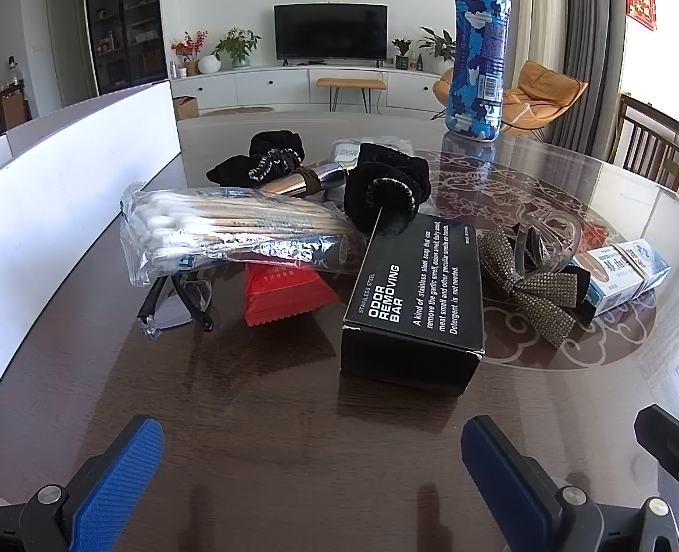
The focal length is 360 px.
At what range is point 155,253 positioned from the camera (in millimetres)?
123

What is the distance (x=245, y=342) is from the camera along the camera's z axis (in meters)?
0.171

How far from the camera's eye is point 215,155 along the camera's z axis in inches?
15.78

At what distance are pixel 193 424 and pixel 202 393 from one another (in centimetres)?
1.6

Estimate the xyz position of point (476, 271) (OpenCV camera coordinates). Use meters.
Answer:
(0.067, -0.003, 0.167)

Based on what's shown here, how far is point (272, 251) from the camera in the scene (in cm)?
16.4

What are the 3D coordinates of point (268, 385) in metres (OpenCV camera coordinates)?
(-0.032, 0.049, 0.152)

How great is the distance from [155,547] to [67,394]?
9.6 centimetres

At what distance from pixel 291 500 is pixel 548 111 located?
228.2cm

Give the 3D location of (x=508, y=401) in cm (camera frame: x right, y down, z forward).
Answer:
(8.1, 5.7, 14.8)

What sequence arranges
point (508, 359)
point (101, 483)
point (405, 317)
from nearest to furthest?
point (101, 483) → point (405, 317) → point (508, 359)

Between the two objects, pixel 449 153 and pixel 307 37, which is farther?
pixel 307 37

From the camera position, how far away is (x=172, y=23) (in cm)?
230.0

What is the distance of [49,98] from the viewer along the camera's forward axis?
286.3 cm

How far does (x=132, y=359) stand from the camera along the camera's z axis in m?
0.158

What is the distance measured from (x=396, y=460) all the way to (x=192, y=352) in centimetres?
11.0

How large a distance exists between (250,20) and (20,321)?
315.6 cm

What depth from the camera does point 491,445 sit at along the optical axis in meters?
0.086

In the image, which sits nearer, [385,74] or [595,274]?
[595,274]

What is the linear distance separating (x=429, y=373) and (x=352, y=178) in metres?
0.126

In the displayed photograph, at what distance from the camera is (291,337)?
0.176 metres

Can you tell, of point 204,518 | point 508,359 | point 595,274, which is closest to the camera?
point 204,518

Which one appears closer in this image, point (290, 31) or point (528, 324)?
point (528, 324)
